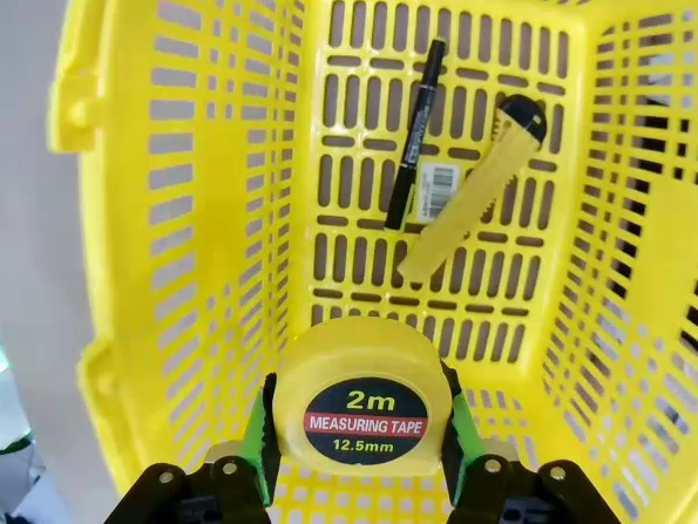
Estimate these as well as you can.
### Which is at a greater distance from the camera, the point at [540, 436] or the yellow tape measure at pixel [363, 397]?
point at [540, 436]

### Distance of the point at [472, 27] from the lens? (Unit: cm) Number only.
24.1

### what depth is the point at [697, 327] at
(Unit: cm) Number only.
14.3

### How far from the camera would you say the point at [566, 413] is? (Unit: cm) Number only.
24.5

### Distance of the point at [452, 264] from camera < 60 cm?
Yes

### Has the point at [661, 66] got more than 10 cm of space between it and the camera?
Yes

